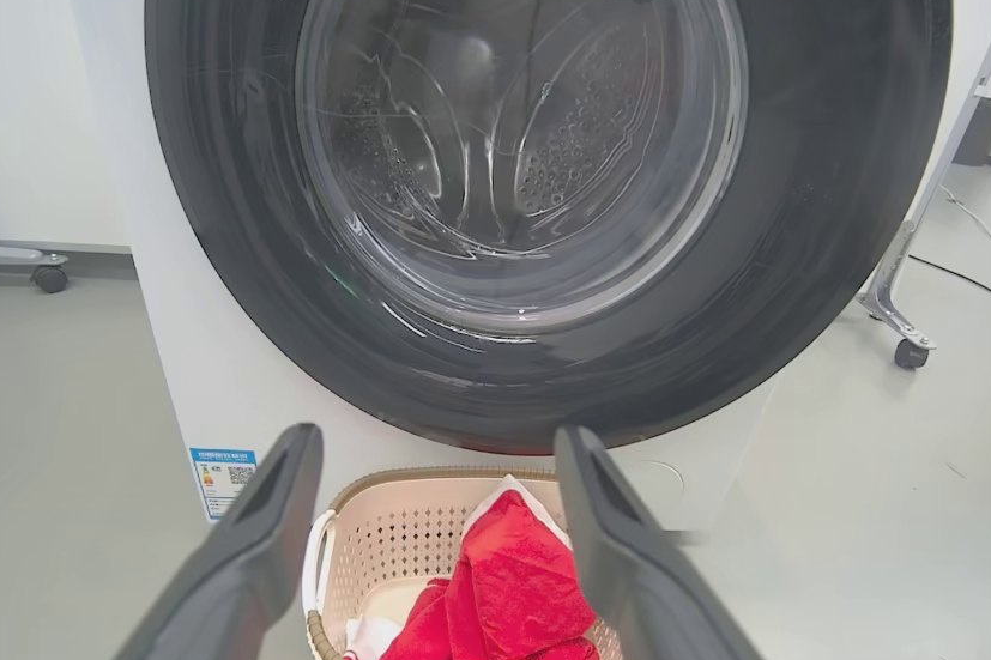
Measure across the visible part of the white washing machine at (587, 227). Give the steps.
Actual span ≈ 52.5 cm
Edge pixels: (127, 227), (895, 227)
Span in the image = 895 − 127 = 768 px
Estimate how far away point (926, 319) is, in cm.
129.6
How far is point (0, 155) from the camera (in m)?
1.046
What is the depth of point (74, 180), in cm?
108.0
